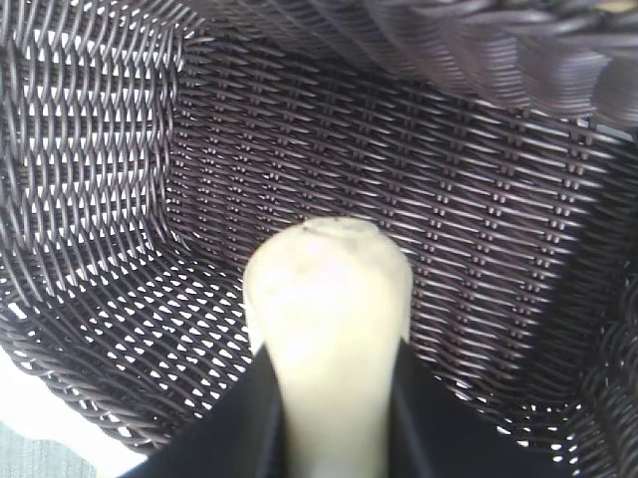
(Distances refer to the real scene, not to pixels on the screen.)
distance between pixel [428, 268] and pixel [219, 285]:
4.4 inches
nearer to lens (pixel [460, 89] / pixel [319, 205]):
pixel [460, 89]
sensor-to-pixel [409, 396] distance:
3.1 inches
